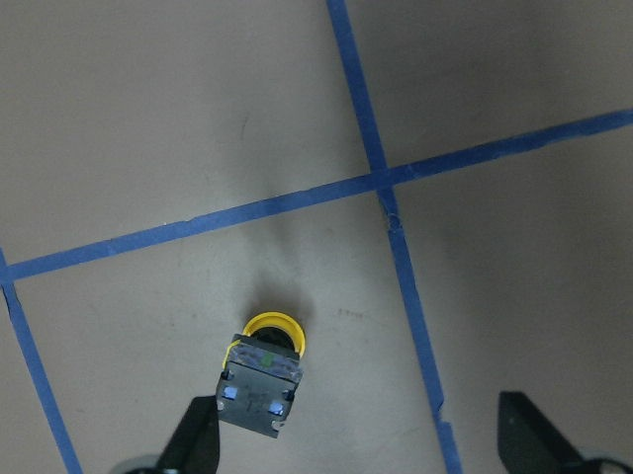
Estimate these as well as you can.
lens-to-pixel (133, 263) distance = 28.1 centimeters.
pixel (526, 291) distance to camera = 27.5 centimeters.
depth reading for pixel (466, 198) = 26.8 centimeters.
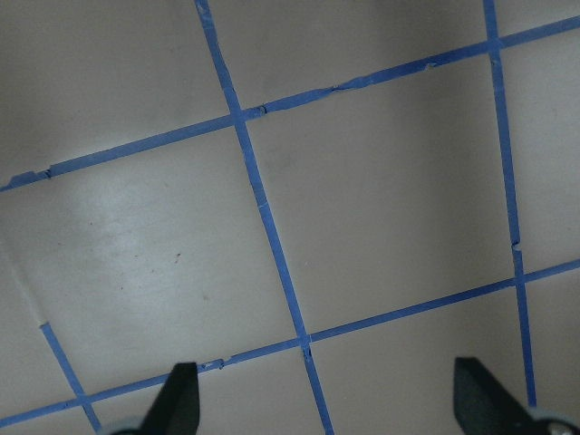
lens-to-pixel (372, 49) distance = 36.8 centimeters.
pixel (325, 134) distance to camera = 38.8 centimeters.
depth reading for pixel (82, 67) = 35.5 centimeters.
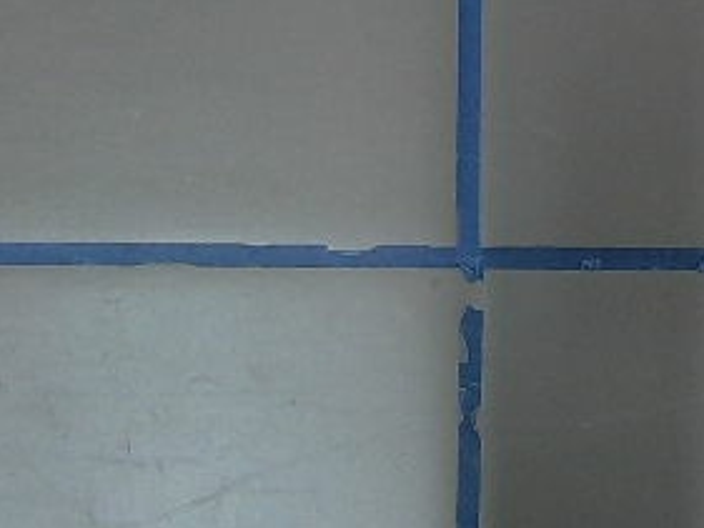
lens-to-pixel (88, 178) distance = 51.1 centimeters.
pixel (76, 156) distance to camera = 51.1 centimeters.
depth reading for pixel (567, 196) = 50.1 centimeters.
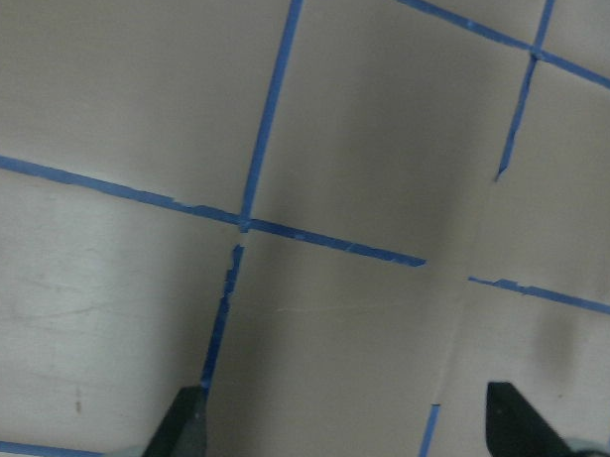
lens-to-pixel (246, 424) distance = 44.7 centimeters.
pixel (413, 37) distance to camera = 42.2 centimeters.
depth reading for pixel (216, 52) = 38.8 centimeters.
